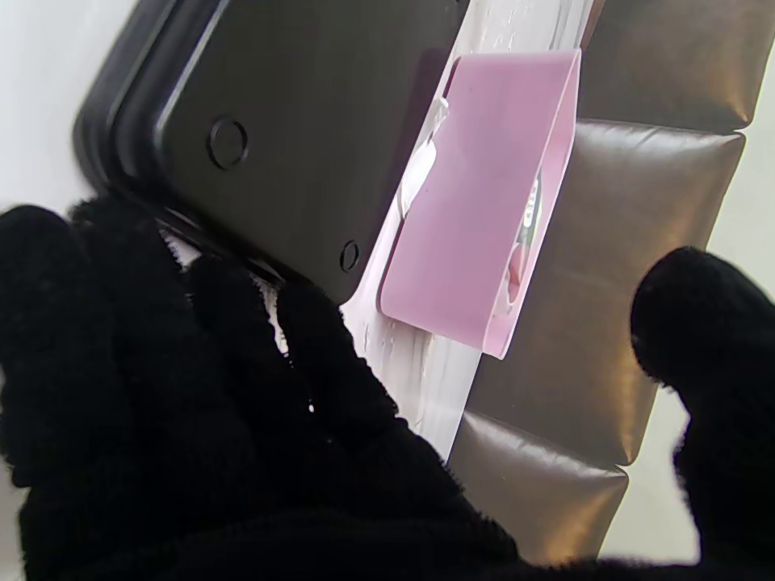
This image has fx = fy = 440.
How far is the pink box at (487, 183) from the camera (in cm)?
22.8
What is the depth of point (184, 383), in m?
0.07
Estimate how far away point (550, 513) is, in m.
0.48
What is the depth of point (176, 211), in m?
0.09
